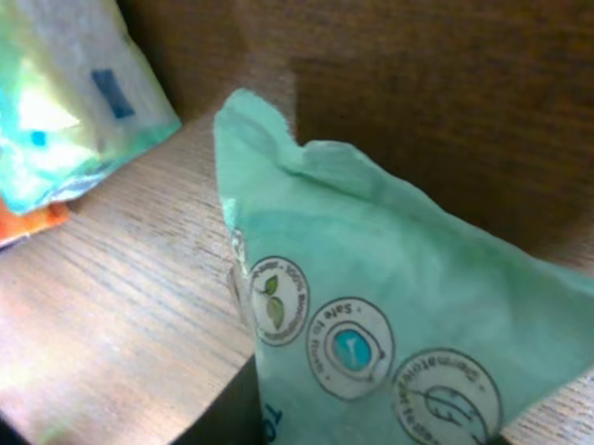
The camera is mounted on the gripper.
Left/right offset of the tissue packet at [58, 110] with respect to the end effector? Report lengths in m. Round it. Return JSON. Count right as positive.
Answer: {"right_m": -0.06}
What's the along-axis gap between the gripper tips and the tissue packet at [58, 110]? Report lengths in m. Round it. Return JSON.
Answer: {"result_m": 0.02}
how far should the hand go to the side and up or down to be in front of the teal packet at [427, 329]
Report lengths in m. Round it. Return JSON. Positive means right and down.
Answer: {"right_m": 0.01, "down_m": -0.03}
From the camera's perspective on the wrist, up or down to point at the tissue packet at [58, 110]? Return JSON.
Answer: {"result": "up"}
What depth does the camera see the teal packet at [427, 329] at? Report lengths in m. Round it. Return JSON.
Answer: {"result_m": 0.06}
